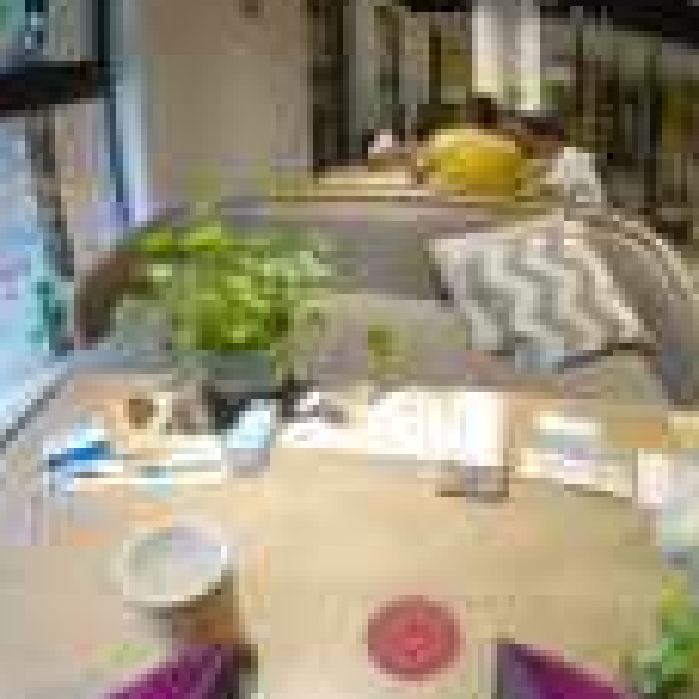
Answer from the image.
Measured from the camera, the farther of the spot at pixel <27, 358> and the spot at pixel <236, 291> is the spot at pixel <27, 358>.
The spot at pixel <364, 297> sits 1.7 meters from the camera.
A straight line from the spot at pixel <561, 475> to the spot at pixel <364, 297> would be 1.2 meters long.
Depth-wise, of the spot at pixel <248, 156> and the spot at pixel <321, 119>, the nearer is the spot at pixel <248, 156>.
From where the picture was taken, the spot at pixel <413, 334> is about 1.5 meters away.
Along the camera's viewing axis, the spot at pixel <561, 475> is 0.6 meters out.
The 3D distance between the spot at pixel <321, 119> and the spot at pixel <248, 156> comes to 1.8 meters.
